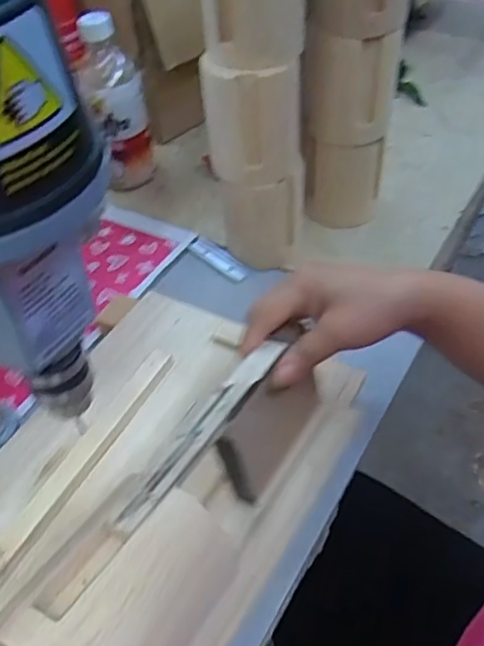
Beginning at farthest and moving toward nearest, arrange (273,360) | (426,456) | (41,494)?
(426,456), (41,494), (273,360)

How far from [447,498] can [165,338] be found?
882 mm

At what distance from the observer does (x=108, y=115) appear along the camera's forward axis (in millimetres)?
636

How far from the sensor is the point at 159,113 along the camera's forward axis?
74.9 cm

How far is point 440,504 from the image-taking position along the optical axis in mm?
1157

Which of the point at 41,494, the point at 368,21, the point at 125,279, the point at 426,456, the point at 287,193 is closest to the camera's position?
the point at 41,494

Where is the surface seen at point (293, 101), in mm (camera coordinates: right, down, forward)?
(42, -182, 493)

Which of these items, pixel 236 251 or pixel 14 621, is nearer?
pixel 14 621

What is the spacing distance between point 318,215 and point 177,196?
0.535 ft

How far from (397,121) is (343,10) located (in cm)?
32.0

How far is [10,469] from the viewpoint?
42.3 cm

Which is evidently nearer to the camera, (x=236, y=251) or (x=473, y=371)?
(x=473, y=371)

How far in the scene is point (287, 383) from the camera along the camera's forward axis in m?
0.367

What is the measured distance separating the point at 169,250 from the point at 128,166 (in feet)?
0.446

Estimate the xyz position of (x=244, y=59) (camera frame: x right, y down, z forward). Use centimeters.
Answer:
(0.2, -20.5, 46.7)

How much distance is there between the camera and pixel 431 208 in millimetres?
671

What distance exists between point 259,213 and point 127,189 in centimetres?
22.5

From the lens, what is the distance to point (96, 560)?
276 millimetres

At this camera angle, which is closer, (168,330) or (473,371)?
(473,371)

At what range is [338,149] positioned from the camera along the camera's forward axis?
0.573 metres

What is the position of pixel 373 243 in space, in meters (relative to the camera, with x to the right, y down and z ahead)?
(0.137, -0.083, 0.628)

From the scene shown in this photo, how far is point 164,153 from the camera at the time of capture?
0.786 m

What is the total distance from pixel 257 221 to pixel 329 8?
186mm
